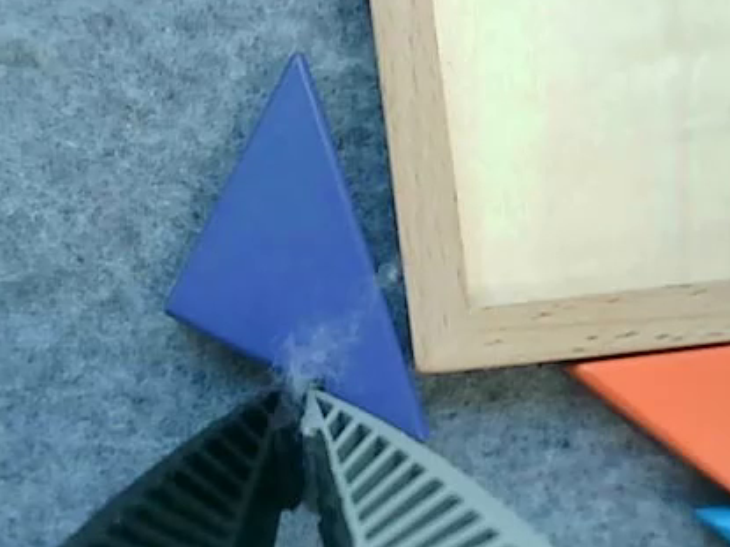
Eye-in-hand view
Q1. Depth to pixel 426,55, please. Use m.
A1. 0.13

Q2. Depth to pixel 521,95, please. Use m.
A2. 0.13

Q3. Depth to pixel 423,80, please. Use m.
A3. 0.13

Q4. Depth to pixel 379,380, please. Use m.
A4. 0.12

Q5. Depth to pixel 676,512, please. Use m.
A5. 0.12

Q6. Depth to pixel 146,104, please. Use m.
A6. 0.13

